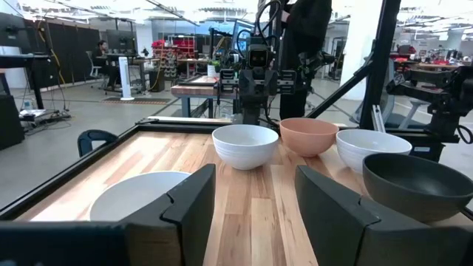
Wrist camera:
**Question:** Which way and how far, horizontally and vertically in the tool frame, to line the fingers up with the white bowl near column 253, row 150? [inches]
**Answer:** Go 0.8 inches right and 5.4 inches down.

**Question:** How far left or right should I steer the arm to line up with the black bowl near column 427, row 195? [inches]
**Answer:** That's 10.2 inches right.

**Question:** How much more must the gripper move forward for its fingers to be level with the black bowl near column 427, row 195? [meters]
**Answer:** 0.193 meters from the fingertips.

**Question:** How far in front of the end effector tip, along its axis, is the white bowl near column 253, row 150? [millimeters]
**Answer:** Around 342 millimeters to go.

